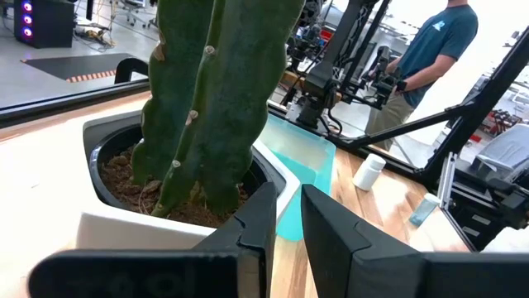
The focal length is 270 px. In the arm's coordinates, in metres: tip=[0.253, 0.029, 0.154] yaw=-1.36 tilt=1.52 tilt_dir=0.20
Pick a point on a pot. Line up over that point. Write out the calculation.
Pot: at (149, 228)
Spot straight below the gripper: below the image
Gap right in the image ~ -0.053 m
Gap up in the image ~ 0.002 m
Image right, in the arm's axes = (cos(yaw), sin(yaw)) = (cos(-1.36), sin(-1.36)) = (0.209, -0.978)
Image up, in the arm's axes = (-sin(yaw), cos(yaw)) = (0.978, 0.209)
Move = gap right * image right + gap up * image up = -0.053 * (0.209, -0.978) + 0.002 * (0.978, 0.209) = (-0.009, 0.052) m
New position = tip + move = (0.253, 0.029) + (-0.009, 0.052) = (0.244, 0.081) m
Length of the move = sqrt((-0.009)**2 + 0.052**2) = 0.053 m
Lined up before the move (within 0.02 m)? 0.053 >= 0.02, so no
